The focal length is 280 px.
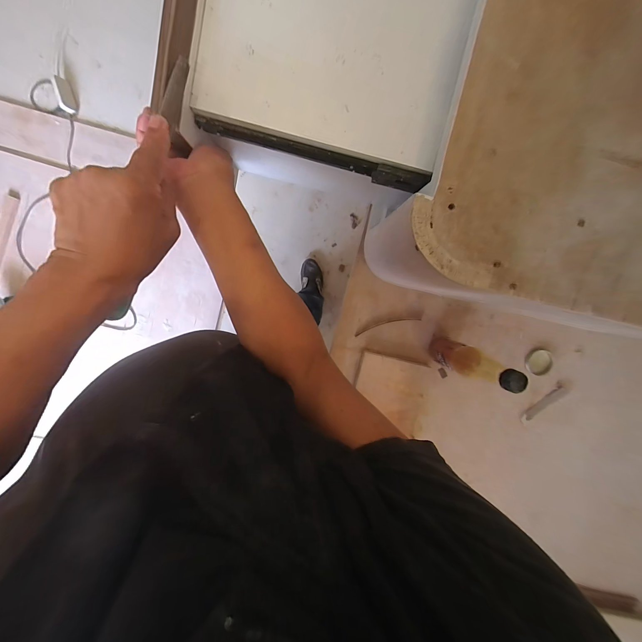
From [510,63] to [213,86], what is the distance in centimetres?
29.7

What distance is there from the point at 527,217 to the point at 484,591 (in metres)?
0.311

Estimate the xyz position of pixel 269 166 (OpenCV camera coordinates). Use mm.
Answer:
(-224, -667, 1191)

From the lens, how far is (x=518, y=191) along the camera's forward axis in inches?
10.98

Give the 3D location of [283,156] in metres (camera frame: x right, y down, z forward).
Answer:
(-0.159, -0.700, 1.174)

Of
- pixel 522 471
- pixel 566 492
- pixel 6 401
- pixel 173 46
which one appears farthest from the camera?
pixel 522 471

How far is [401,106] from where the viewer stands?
29.7cm

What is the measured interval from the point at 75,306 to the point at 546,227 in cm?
44.2

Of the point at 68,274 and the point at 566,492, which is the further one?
the point at 566,492

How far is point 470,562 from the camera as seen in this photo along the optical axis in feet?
0.503

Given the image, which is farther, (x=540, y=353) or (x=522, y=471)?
(x=522, y=471)

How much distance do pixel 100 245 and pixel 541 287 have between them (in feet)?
1.384

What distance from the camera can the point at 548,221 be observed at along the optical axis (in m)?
0.285

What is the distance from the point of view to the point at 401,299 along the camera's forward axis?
555mm

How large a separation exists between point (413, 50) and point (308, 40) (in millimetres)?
109

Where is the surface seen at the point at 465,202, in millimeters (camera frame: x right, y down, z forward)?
(148, -122, 282)

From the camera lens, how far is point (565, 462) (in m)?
0.625

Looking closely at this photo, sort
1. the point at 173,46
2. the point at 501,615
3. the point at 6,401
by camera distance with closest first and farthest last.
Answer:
the point at 501,615 < the point at 6,401 < the point at 173,46

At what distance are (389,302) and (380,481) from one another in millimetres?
407

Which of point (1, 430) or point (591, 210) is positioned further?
point (591, 210)

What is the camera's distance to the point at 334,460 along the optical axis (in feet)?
0.653

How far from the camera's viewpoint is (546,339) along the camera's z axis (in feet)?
2.019

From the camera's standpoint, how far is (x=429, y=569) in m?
0.150
